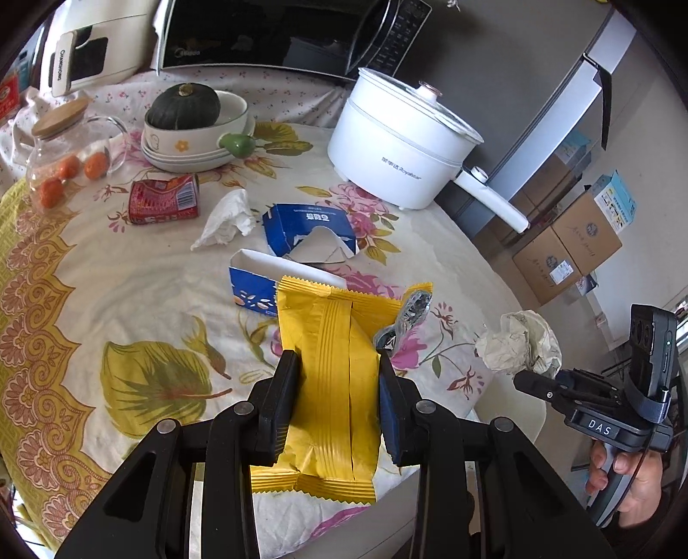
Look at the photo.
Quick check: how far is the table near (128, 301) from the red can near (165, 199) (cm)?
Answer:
My estimate is 11.3 cm.
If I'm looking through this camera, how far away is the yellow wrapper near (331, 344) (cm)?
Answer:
Its depth is about 11.0 cm.
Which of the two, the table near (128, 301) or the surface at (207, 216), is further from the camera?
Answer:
I think the surface at (207, 216).
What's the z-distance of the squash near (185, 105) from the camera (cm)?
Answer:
Somewhere near 22.2 cm.
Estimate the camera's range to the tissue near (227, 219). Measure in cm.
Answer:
23.1 cm, roughly.
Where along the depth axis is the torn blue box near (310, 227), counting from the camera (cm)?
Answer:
About 27.8 cm.
